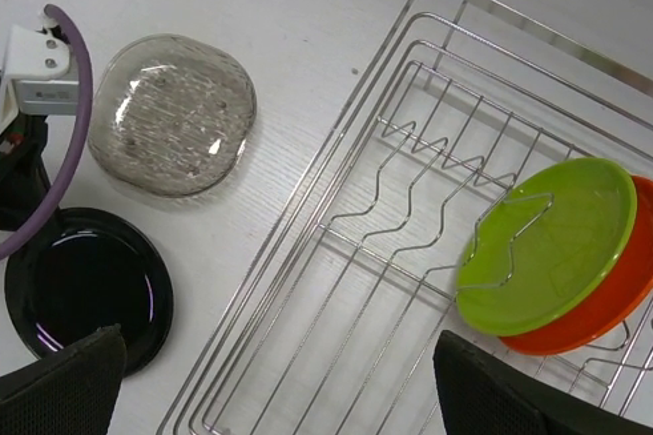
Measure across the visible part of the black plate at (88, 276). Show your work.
True span ≈ 15.0 cm
Opposite edges: (7, 270), (174, 305)
Span in pixels = √((174 − 7)² + (305 − 270)²) = 171 px
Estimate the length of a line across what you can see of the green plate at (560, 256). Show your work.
True span ≈ 14.7 cm
Opposite edges: (468, 323), (623, 169)
Span in pixels = √((623 − 468)² + (323 − 169)²) = 218 px
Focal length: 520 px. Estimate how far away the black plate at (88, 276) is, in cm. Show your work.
Distance = focal length × true span ÷ span in pixels = 520 × 15.0 ÷ 171 = 45.6 cm
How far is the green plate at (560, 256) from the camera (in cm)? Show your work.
Distance = focal length × true span ÷ span in pixels = 520 × 14.7 ÷ 218 = 35.1 cm
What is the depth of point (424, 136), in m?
0.473
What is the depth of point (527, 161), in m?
0.468
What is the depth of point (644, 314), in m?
0.447
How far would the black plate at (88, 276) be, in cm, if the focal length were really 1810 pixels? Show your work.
Distance = focal length × true span ÷ span in pixels = 1810 × 15.0 ÷ 171 = 158.8 cm
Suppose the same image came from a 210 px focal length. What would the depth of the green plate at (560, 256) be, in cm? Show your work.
Distance = focal length × true span ÷ span in pixels = 210 × 14.7 ÷ 218 = 14.2 cm
